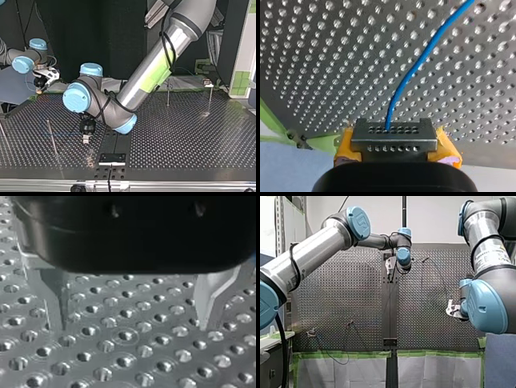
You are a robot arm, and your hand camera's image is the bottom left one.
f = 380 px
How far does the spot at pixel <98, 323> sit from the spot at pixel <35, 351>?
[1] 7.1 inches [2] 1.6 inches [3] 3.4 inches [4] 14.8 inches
[2]
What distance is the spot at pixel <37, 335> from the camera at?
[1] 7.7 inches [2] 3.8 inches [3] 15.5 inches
[1]
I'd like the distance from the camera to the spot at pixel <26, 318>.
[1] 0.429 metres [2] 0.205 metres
[2]
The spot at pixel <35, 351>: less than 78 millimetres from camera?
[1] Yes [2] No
[2]
